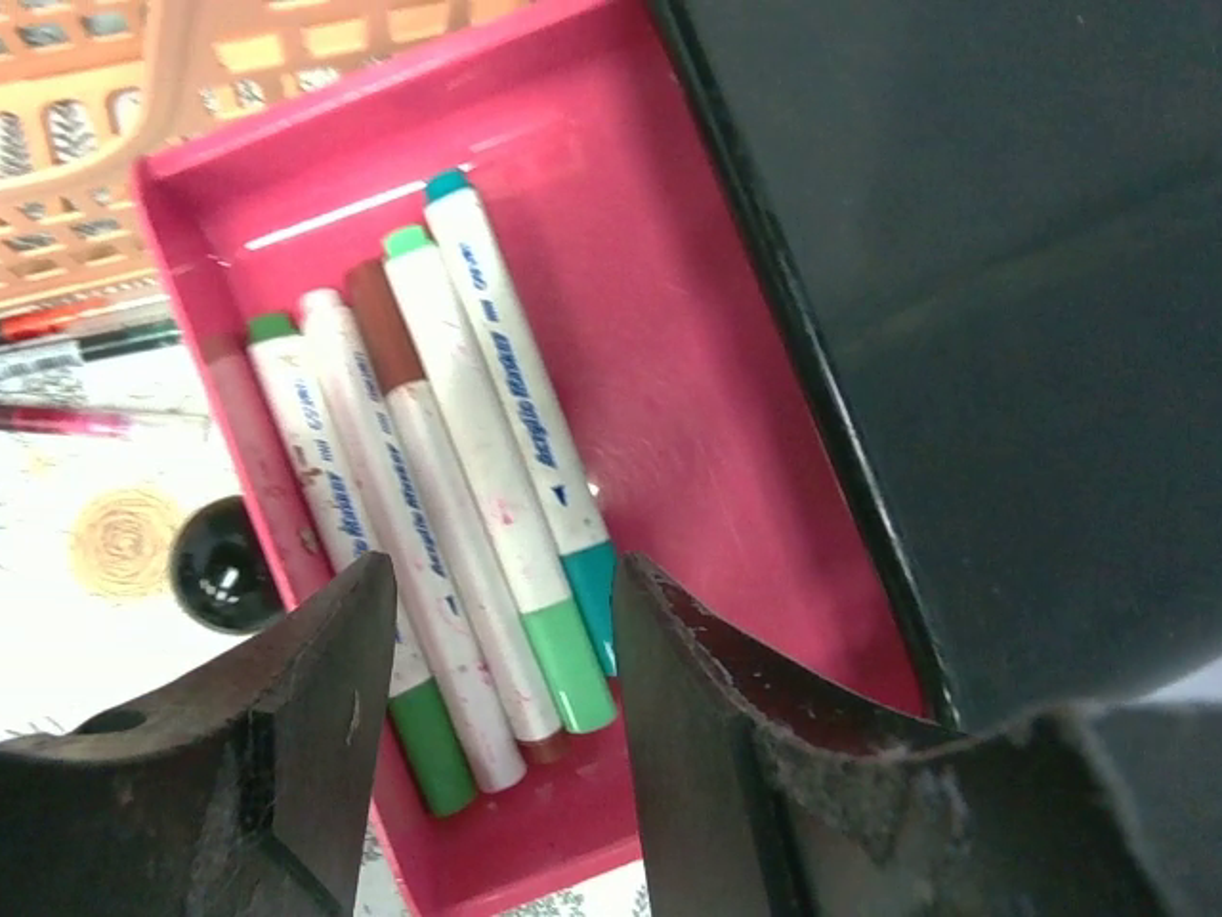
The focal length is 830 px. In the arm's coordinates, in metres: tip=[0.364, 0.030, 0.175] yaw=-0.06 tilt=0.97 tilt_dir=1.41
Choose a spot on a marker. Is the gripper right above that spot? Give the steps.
Marker: pixel (455, 214)
Where the gripper would land: (476, 563)
Gap right in the image ~ -0.006 m
Gap up in the image ~ 0.080 m
Image right, in the arm's axes = (cos(yaw), sin(yaw)) = (cos(-0.06), sin(-0.06)) = (0.998, -0.060)
Image up, in the arm's axes = (-sin(yaw), cos(yaw)) = (0.060, 0.998)
Move = gap right * image right + gap up * image up = -0.006 * (0.998, -0.060) + 0.080 * (0.060, 0.998) = (-0.001, 0.080) m
Goal = tip + move = (0.364, 0.030) + (-0.001, 0.080) = (0.363, 0.110) m
Distance to move = sqrt((-0.001)**2 + 0.080**2) = 0.080 m
Lined up (within 0.02 m)? 0.080 >= 0.02, so no
